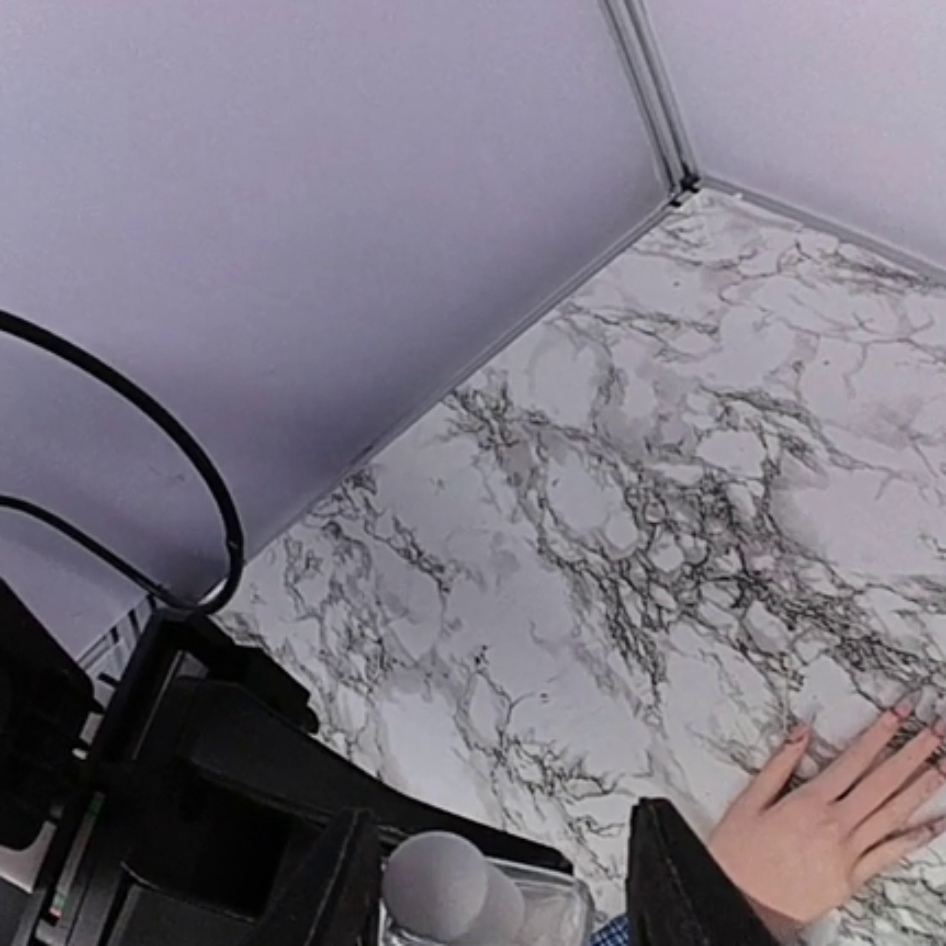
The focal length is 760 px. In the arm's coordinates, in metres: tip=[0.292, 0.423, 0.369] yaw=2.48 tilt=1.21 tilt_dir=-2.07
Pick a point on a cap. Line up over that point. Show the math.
Cap: pixel (448, 890)
Where the gripper would land: (587, 876)
Error right in the picture ≈ -0.015 m
Error up in the picture ≈ -0.004 m
Picture right, in the arm's axes = (cos(yaw), sin(yaw)) = (cos(2.48), sin(2.48)) = (-0.789, 0.614)
Picture up, in the arm's axes = (-sin(yaw), cos(yaw)) = (-0.614, -0.789)
Move = error right · picture right + error up · picture up = -0.015 · (-0.789, 0.614) + (-0.004) · (-0.614, -0.789) = (0.014, -0.006) m
Target = tip + move = (0.292, 0.423) + (0.014, -0.006) = (0.306, 0.417) m
Distance to move = √(0.014² + (-0.006)²) = 0.015 m
Lined up to begin with (within 0.02 m)? 0.015 < 0.02, so yes
